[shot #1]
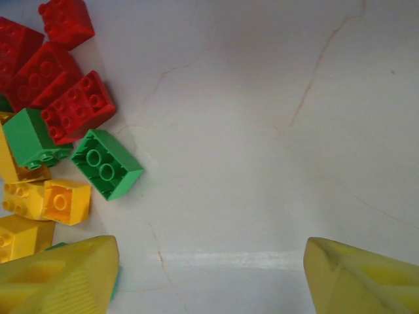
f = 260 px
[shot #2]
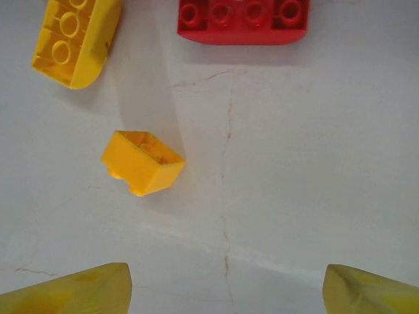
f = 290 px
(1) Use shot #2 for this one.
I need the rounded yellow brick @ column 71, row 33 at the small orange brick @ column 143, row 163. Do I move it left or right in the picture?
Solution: Right
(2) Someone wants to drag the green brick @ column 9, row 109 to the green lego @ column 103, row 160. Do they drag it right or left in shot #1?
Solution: Right
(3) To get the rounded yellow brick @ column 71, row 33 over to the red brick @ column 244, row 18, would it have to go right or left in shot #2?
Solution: Right
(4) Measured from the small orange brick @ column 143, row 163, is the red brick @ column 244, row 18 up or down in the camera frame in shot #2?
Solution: Up
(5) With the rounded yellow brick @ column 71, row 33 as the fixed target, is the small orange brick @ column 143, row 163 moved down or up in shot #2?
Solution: Up
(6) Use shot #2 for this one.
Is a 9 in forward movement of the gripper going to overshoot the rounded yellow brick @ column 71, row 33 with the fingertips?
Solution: Yep
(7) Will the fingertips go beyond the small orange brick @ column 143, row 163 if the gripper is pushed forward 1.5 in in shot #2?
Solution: Nope
